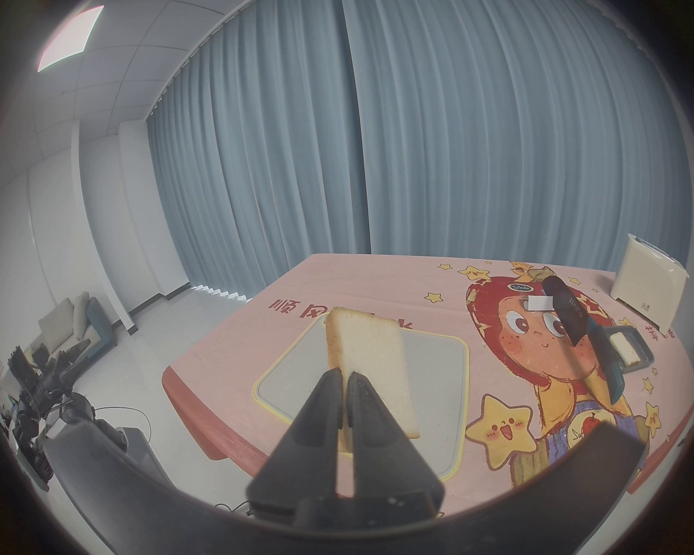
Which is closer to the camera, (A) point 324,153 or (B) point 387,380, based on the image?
(B) point 387,380

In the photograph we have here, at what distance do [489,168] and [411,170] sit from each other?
39.0cm

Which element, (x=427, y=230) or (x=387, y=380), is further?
(x=427, y=230)

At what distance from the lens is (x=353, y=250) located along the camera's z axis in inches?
45.77

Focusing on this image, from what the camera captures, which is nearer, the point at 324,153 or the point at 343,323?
the point at 343,323

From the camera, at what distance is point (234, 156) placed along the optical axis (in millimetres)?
1190

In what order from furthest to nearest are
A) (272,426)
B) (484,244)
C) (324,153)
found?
(324,153) > (484,244) > (272,426)

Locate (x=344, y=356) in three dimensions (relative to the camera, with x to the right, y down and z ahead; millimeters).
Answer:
(-1, 40, 92)

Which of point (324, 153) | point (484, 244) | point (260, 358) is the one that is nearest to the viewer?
point (260, 358)

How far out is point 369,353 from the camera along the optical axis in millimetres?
100

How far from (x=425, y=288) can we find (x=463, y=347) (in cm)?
17.0

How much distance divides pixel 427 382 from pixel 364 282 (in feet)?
0.92

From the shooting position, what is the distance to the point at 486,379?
184mm

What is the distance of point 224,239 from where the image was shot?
5.453 feet

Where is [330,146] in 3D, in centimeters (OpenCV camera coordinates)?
(-8.7, -73.5, 92.2)

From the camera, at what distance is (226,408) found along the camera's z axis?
0.19m

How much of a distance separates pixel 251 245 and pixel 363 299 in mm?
1505

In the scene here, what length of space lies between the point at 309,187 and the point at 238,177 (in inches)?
26.98

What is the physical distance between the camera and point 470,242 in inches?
35.36

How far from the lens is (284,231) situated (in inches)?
52.87

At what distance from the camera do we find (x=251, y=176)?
1214 mm

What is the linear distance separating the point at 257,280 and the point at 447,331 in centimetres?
180.5

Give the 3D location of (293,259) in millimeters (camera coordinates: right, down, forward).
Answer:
(-417, -147, 1445)
